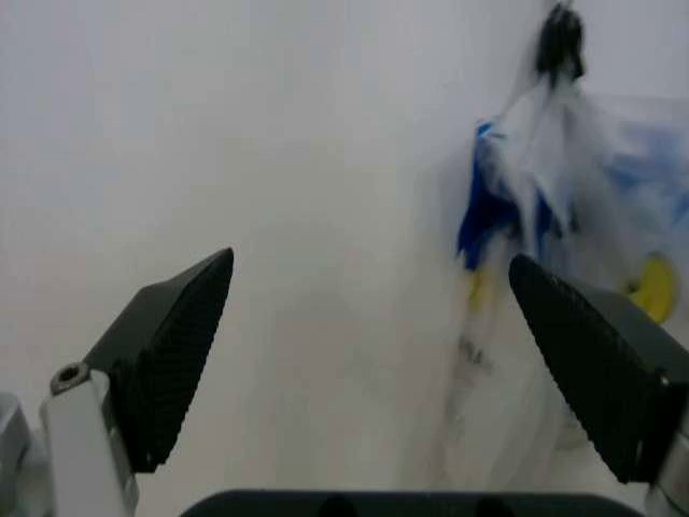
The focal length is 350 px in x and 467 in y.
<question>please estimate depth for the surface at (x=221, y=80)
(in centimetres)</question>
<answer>~38.0cm</answer>
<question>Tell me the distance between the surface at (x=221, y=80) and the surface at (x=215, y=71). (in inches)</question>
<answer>~0.3in</answer>
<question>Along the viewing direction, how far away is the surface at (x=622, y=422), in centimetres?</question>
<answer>~7.8cm</answer>
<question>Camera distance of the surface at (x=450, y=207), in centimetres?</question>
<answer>~44.0cm</answer>
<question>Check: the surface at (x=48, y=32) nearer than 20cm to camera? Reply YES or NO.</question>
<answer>NO</answer>
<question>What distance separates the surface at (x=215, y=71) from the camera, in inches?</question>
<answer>~14.9in</answer>
